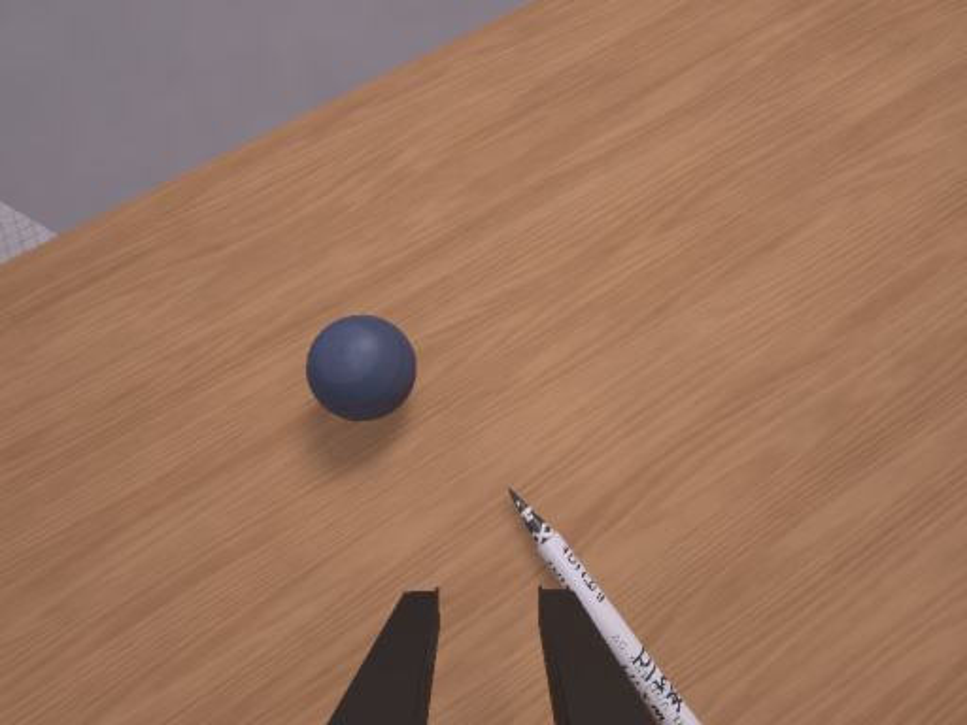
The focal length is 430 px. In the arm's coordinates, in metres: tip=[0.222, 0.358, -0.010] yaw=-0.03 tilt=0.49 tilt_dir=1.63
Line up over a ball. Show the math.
Ball: at (361, 367)
Where the gripper would land: (496, 568)
Offset right in the image ≈ -0.042 m
Offset up in the image ≈ 0.066 m
Image right, in the arm's axes = (cos(yaw), sin(yaw)) = (cos(-0.03), sin(-0.03)) = (1.000, -0.030)
Image up, in the arm's axes = (-sin(yaw), cos(yaw)) = (0.030, 1.000)
Move = offset right · image right + offset up · image up = -0.042 · (1.000, -0.030) + 0.066 · (0.030, 1.000) = (-0.040, 0.067) m
New position = tip + move = (0.222, 0.358) + (-0.040, 0.067) = (0.182, 0.425) m
Distance to move = √((-0.040)² + 0.067²) = 0.078 m
Lined up before the move (within 0.02 m)? 0.078 ≥ 0.02, so no
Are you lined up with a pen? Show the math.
Pen: at (607, 622)
Where the gripper would land: (496, 568)
Offset right in the image ≈ 0.035 m
Offset up in the image ≈ -0.015 m
Image right, in the arm's axes = (cos(yaw), sin(yaw)) = (cos(-0.03), sin(-0.03)) = (1.000, -0.030)
Image up, in the arm's axes = (-sin(yaw), cos(yaw)) = (0.030, 1.000)
Move = offset right · image right + offset up · image up = 0.035 · (1.000, -0.030) + (-0.015) · (0.030, 1.000) = (0.035, -0.016) m
New position = tip + move = (0.222, 0.358) + (0.035, -0.016) = (0.257, 0.342) m
Distance to move = √(0.035² + (-0.016)²) = 0.038 m
Lined up (within 0.02 m)? 0.038 ≥ 0.02, so no
